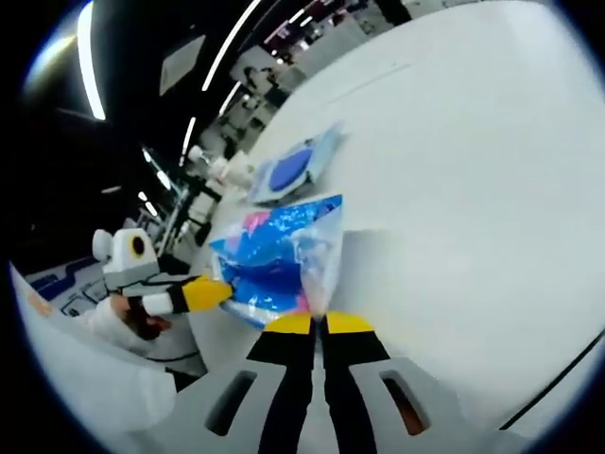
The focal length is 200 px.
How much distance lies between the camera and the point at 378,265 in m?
0.131

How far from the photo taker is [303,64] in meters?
0.891

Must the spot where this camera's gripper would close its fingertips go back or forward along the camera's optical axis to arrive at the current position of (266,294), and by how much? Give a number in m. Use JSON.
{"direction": "forward", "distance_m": 0.021}

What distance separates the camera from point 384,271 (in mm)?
125

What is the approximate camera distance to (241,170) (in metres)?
0.372

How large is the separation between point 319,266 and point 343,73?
1.938 ft

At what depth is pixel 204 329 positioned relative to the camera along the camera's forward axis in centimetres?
29.2

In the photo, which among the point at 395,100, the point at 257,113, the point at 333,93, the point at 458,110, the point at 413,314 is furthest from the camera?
the point at 257,113

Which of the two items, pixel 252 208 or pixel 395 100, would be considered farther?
pixel 252 208

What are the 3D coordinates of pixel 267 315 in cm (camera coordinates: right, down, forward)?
(-3.5, 7.2, 13.9)

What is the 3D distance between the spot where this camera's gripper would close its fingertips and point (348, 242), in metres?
0.054

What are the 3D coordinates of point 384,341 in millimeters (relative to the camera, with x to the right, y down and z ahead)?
(42, 72, 99)

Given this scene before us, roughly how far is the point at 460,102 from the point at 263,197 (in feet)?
1.049

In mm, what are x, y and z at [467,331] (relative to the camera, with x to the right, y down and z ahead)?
(78, 56, 68)

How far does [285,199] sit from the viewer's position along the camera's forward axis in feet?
0.944

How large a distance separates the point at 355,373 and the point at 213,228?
651mm

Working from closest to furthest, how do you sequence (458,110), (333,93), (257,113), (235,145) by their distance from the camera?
(458,110), (333,93), (257,113), (235,145)

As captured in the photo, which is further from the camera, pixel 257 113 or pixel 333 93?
pixel 257 113

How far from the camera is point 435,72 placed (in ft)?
0.581

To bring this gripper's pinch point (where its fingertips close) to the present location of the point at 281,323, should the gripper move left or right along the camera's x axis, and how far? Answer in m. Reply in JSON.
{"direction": "left", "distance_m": 0.028}

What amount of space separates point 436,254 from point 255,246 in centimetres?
13.0

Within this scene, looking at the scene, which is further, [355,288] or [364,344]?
[355,288]

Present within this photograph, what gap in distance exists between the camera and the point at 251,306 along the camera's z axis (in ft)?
0.496

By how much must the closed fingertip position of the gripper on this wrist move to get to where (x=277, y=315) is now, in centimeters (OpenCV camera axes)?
(-3.8, 1.3, 0.7)

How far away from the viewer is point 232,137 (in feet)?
14.036

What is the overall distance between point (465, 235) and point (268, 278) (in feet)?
0.458

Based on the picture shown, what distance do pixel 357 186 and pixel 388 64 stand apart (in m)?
0.320
